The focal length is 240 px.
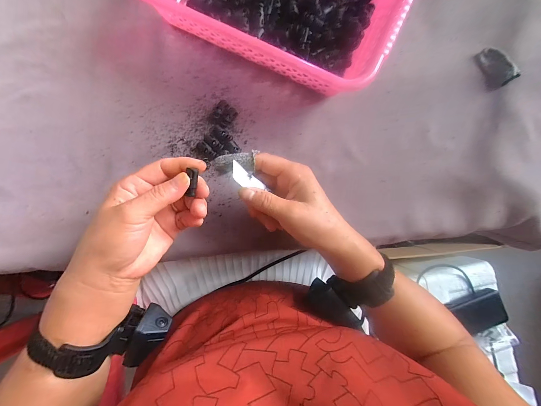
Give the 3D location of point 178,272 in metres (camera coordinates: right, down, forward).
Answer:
(-0.153, 0.115, 0.395)

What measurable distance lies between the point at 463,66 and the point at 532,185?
0.624ft

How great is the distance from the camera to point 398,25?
0.860ft

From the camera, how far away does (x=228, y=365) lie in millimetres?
192

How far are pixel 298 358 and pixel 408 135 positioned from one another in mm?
315

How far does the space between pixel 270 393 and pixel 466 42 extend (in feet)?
1.654

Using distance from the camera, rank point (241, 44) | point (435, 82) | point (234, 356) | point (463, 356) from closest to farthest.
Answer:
point (234, 356)
point (463, 356)
point (241, 44)
point (435, 82)

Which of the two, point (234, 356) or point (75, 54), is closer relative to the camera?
point (234, 356)

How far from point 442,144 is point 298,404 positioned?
14.14 inches

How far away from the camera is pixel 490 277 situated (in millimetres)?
576

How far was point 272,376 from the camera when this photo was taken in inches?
7.55

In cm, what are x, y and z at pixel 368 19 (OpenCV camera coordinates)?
(13.3, -24.8, 32.4)

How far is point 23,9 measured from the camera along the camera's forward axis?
0.332 metres

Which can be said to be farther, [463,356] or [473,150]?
[473,150]

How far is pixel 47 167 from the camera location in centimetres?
31.5

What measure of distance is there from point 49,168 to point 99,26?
20.8cm

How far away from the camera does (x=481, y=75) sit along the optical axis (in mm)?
346

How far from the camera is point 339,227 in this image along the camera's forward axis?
0.241m

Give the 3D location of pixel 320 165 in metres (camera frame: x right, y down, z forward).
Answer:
(0.067, -0.051, 0.324)

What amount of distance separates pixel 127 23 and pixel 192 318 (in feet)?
1.331

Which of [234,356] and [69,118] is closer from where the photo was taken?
[234,356]

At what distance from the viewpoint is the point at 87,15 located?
33.4 centimetres

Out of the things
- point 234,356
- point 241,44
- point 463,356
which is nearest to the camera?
point 234,356
